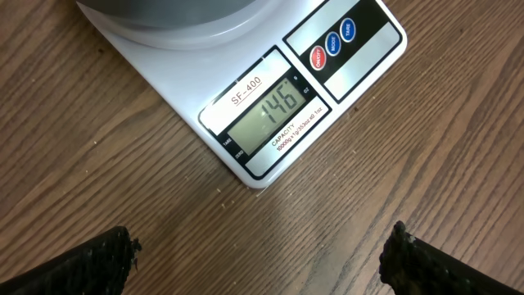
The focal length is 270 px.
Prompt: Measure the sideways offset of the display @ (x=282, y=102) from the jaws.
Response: 13 mm right, approximately.

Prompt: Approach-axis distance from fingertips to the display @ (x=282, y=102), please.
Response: I'd say 93 mm.

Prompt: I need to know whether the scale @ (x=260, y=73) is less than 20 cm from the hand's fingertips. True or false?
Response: true

